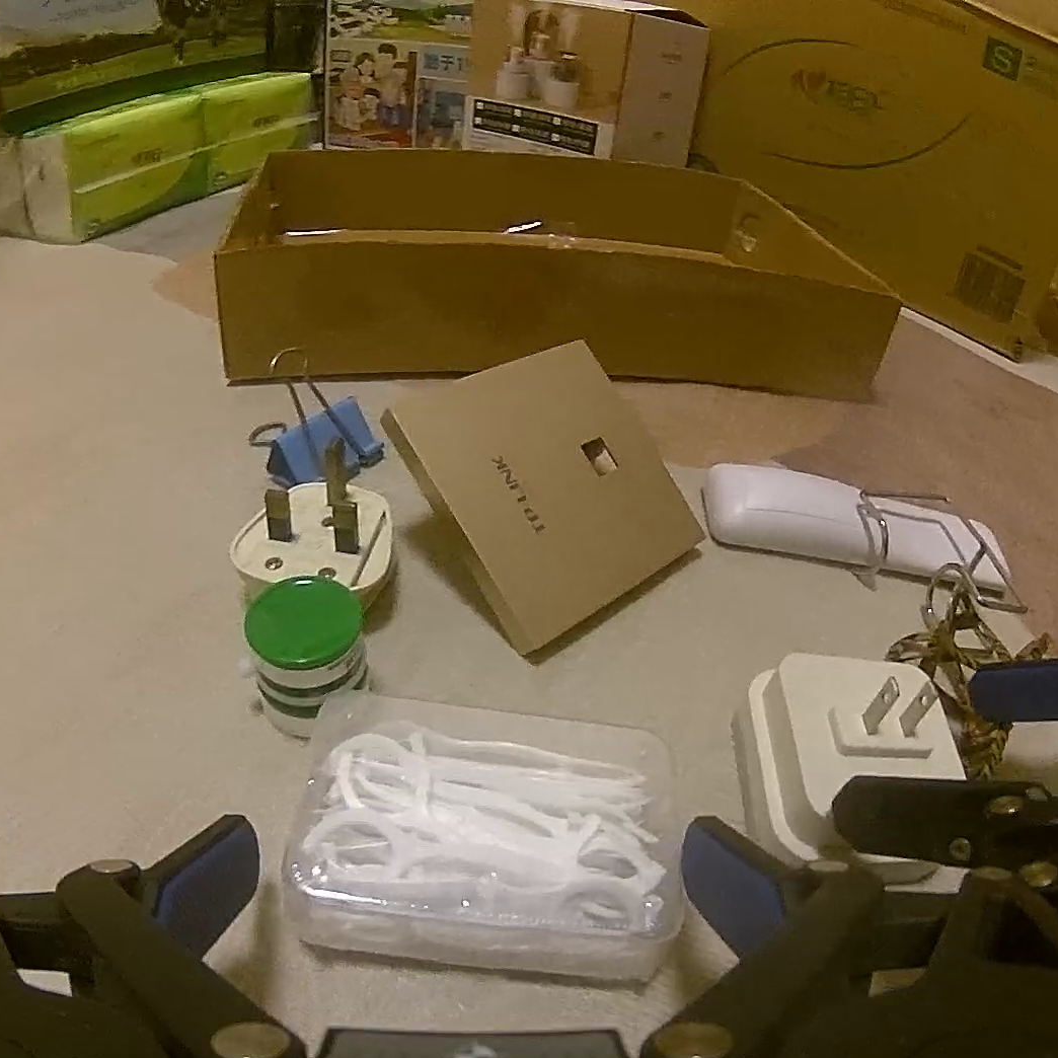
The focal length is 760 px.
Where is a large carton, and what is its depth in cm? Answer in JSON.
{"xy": [929, 135], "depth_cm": 38.9}
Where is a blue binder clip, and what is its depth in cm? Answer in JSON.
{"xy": [299, 446], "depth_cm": 26.0}
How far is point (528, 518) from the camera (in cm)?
22.8
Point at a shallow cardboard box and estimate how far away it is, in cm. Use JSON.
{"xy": [383, 262], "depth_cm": 28.0}
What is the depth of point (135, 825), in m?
0.18
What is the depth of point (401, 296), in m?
0.29
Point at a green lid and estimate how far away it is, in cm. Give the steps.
Pixel: (304, 619)
Endpoints: (244, 623), (361, 623)
Apparent span = 361 − 244 = 117 px
Actual span ≈ 3.0 cm
Depth = focal length × actual span ÷ apparent span = 760 × 3.0 ÷ 117 = 19.5 cm
